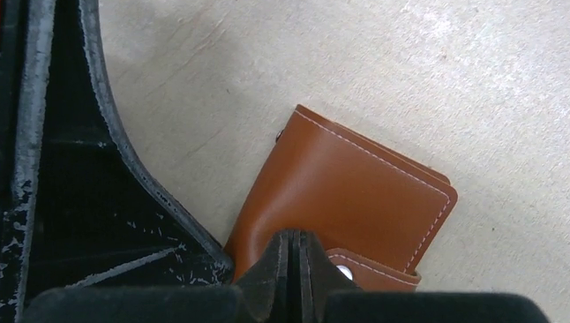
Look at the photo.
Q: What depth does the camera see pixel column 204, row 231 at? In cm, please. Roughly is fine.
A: It's roughly 14 centimeters from the lens.
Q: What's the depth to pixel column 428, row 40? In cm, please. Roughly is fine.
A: 15 centimeters from the camera.
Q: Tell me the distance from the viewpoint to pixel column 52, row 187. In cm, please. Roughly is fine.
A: 9 centimeters.
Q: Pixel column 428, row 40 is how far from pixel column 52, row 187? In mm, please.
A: Roughly 138 millimeters in a straight line.
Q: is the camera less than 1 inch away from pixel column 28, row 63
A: No.
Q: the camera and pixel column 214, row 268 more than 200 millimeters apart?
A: No.
